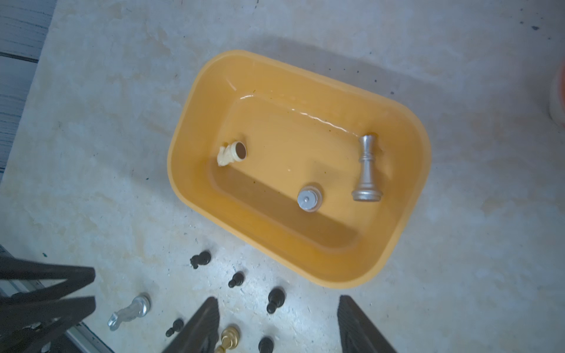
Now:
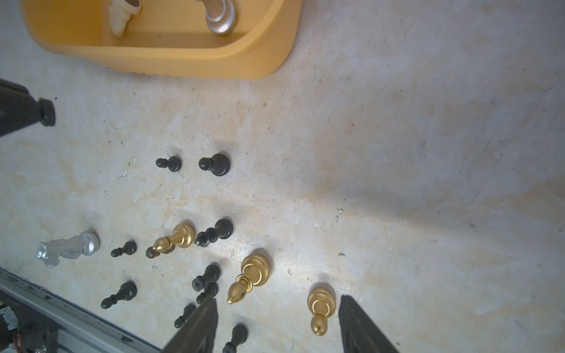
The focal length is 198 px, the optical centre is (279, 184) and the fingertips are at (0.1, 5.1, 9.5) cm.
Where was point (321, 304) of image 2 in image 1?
out of view
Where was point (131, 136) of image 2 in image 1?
[206, 239]
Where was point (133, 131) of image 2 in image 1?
[209, 236]
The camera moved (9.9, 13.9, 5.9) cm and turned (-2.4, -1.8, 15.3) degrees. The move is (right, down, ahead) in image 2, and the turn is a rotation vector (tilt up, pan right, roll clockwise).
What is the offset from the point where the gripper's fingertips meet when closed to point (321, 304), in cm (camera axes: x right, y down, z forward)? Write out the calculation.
Match in image 1: out of view, so can't triangulate
Depth by eye ~ 17.3 cm
Right of the camera ~ 3.7 cm
Down from the camera ~ 9.8 cm
From the fingertips = (right, down, depth) - fingertips = (3.7, 9.8, 17.3) - (0.1, 5.1, 9.5) = (3.6, 4.7, 7.8) cm
Between the fingers? no
